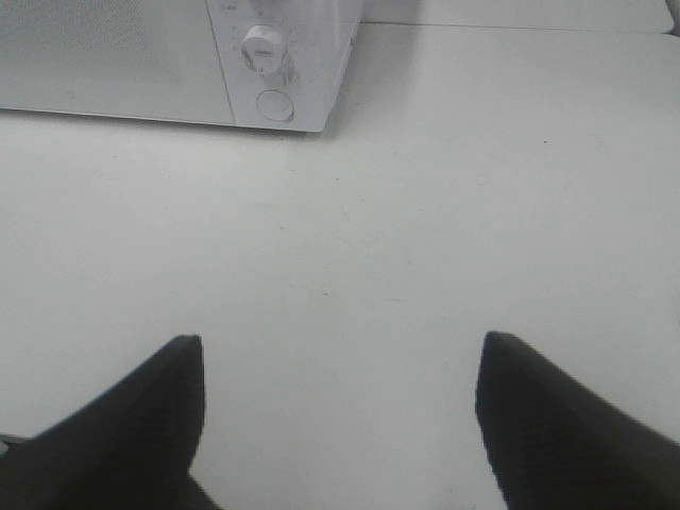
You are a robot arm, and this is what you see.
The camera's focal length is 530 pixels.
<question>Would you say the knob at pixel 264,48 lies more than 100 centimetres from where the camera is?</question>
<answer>no</answer>
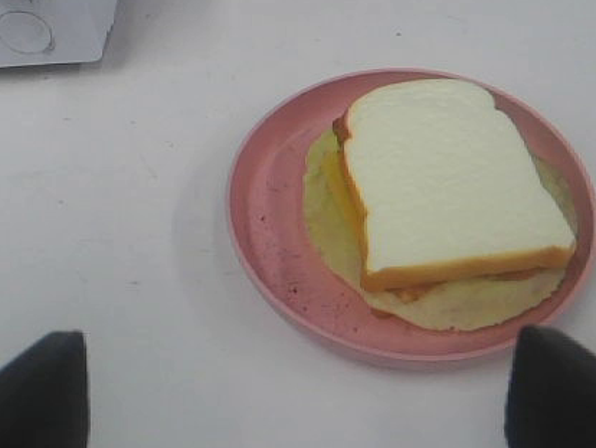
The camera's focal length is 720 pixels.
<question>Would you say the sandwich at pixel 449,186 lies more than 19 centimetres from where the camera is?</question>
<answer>yes</answer>
